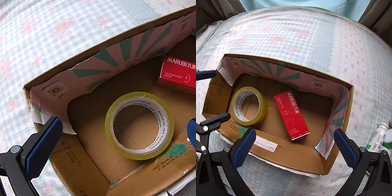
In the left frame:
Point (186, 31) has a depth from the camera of 21.7 cm.
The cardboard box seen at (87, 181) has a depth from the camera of 16.4 cm.
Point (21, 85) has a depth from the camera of 28.6 cm.
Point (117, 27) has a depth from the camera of 27.8 cm.
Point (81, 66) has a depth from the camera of 18.4 cm.
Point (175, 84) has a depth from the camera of 20.8 cm.
